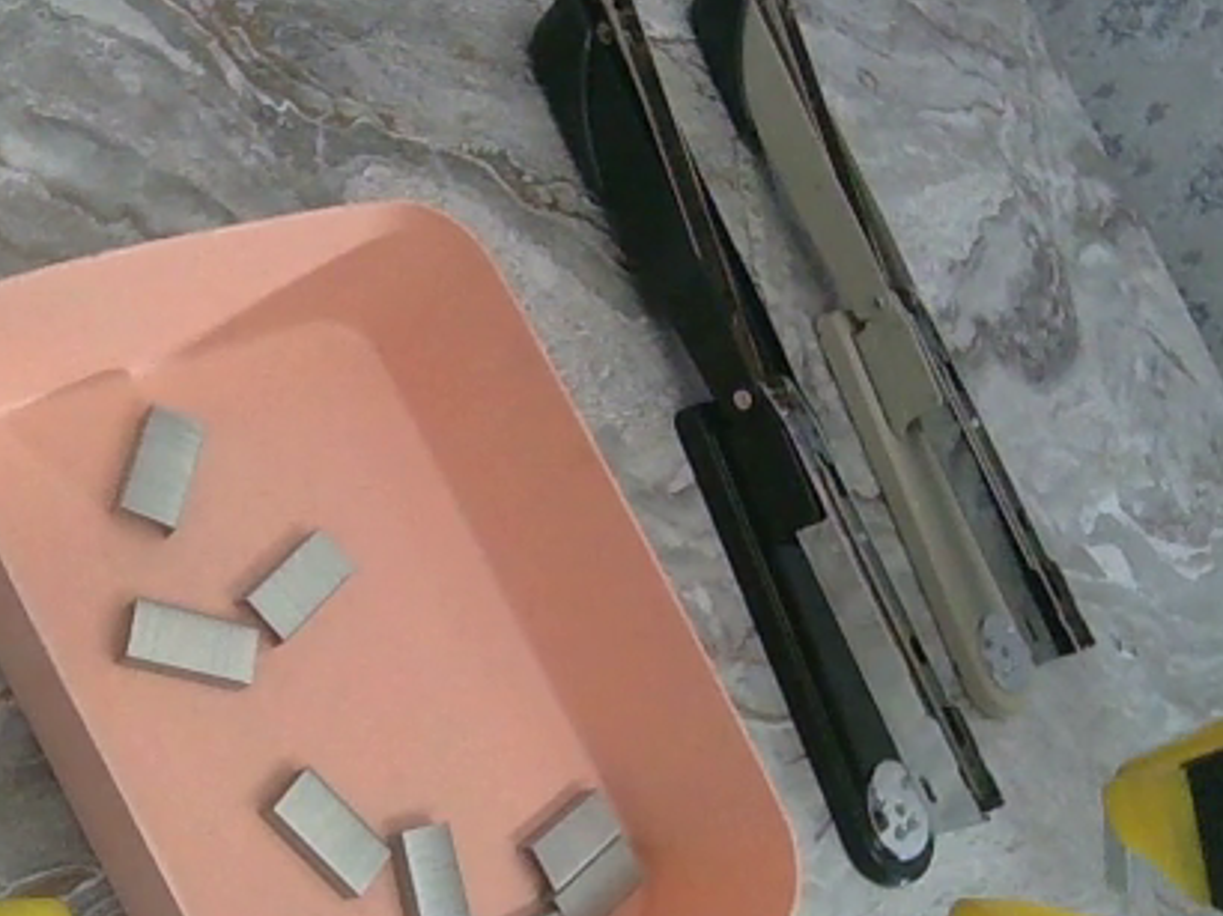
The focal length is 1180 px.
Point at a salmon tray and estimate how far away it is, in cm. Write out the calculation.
Pixel: (1, 407)
Edges: (92, 842), (652, 553)
Span in pixels = √((652 − 92)² + (842 − 553)²) = 630 px
Real span ≈ 13.1 cm
Distance = focal length × real span ÷ span in pixels = 1180 × 13.1 ÷ 630 = 24.5 cm
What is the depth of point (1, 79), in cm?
25.8
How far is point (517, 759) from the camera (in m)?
0.276
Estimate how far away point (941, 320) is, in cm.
47.6
